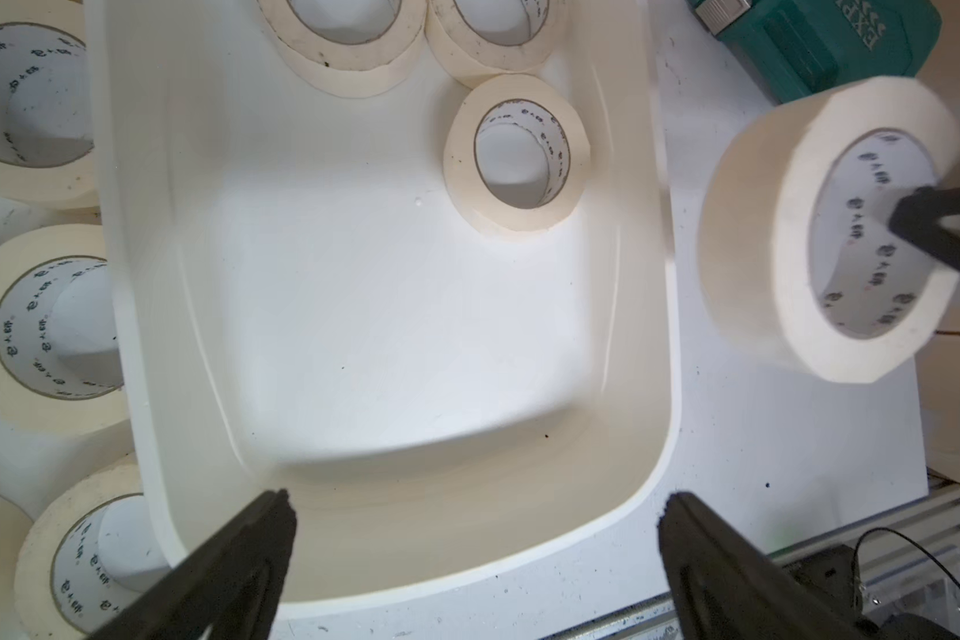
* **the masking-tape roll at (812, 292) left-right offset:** Right by 13.3 centimeters.
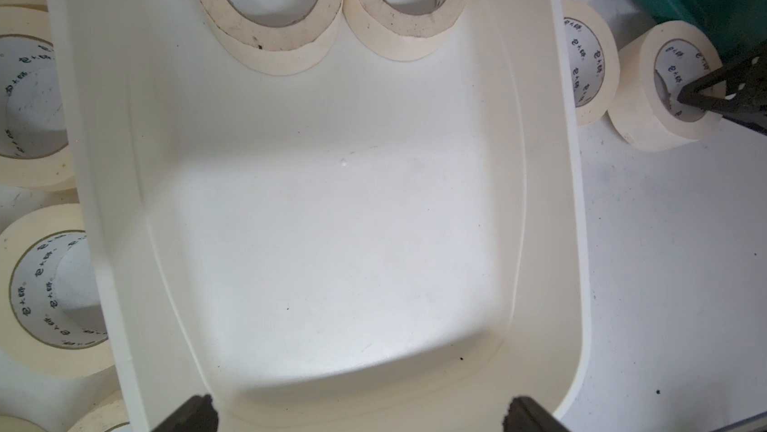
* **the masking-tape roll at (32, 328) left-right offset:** Left by 23.5 centimeters.
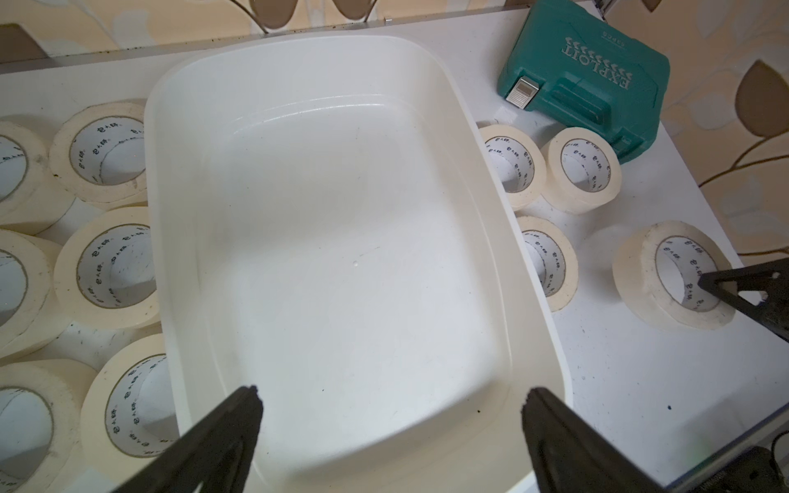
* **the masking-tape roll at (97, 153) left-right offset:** Left by 34.3 centimeters.
